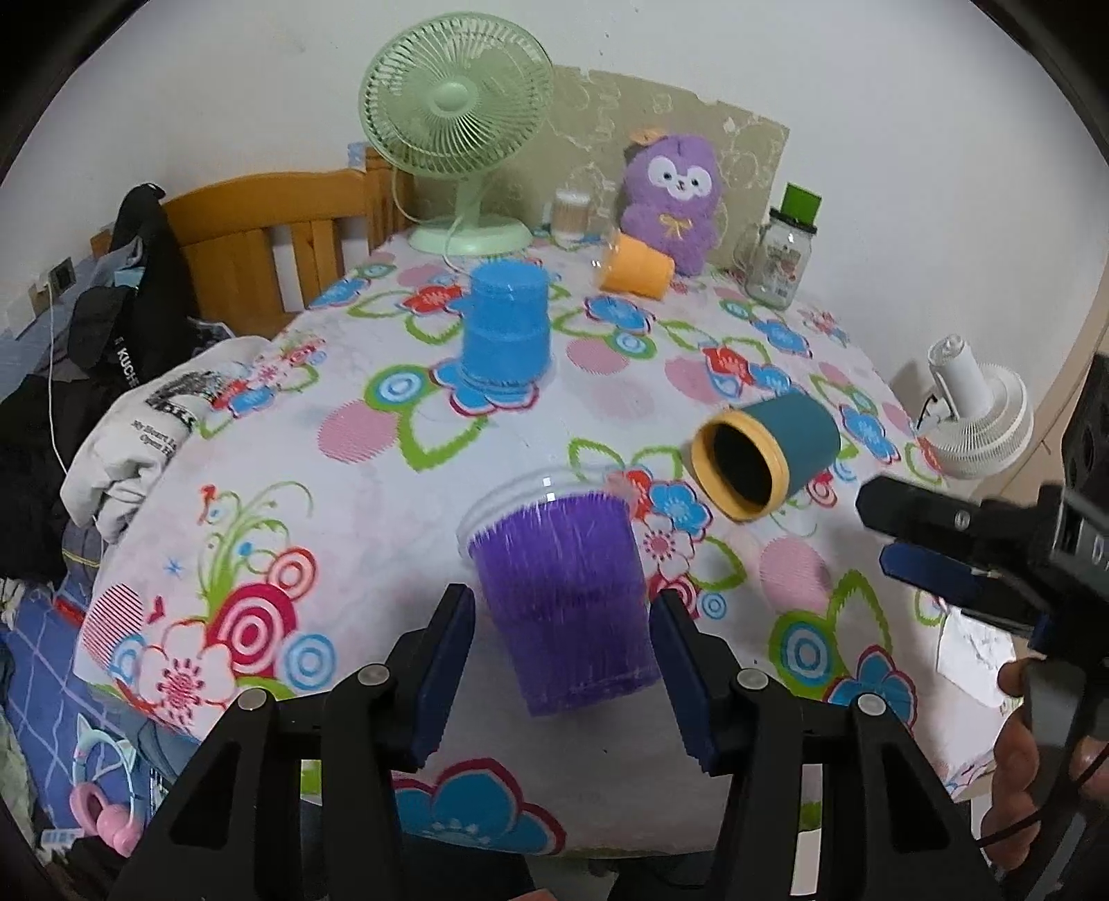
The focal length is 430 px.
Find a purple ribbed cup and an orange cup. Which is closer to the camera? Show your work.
Purple ribbed cup: at (565, 597), depth ≈ 13.2 cm
Orange cup: at (636, 267), depth ≈ 41.2 cm
Depths: 13.2 < 41.2
Answer: purple ribbed cup
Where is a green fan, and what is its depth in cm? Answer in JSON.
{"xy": [455, 125], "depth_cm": 32.4}
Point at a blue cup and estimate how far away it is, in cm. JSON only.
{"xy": [507, 330], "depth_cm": 26.7}
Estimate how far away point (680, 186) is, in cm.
45.8
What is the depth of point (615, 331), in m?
0.383
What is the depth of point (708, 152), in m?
0.452
